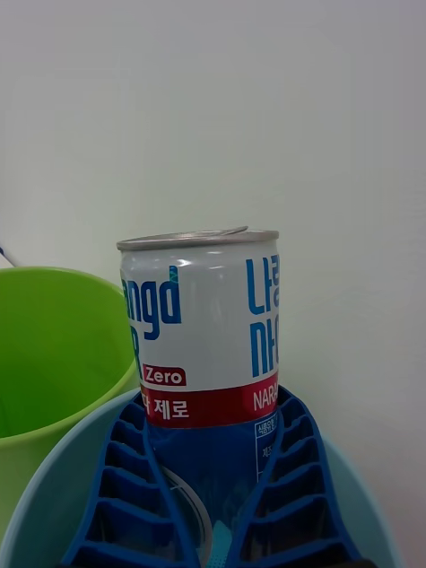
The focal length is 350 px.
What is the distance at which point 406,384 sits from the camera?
273mm

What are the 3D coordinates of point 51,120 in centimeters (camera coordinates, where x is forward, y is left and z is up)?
(45.2, 21.0, 21.2)

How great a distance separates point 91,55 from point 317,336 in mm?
361

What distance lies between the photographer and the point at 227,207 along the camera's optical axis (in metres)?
0.322

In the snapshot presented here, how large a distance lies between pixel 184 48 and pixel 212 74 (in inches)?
1.42

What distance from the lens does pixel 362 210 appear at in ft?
0.813

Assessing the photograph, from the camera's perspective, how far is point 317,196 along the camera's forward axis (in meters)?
0.265

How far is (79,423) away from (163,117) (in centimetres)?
27.5

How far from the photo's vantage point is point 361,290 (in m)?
0.269

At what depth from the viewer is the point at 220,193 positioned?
322 millimetres

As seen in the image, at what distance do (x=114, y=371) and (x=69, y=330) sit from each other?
56 millimetres

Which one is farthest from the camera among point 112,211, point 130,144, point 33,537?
point 112,211

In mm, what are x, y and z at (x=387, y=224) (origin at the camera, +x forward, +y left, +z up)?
(241, -119, 40)

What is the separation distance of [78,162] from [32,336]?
0.792 ft

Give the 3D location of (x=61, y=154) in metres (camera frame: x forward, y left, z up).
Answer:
(0.465, 0.202, 0.172)

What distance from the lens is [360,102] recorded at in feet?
0.745

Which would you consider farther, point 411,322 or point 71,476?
point 411,322

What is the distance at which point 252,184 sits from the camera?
0.296 meters

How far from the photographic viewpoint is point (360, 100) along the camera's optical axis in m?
0.227

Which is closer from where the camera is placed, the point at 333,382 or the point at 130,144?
the point at 333,382

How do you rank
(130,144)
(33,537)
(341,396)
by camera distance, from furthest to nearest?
(130,144) → (341,396) → (33,537)

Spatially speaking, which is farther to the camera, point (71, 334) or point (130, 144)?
point (130, 144)

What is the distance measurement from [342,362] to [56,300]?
10.06 inches
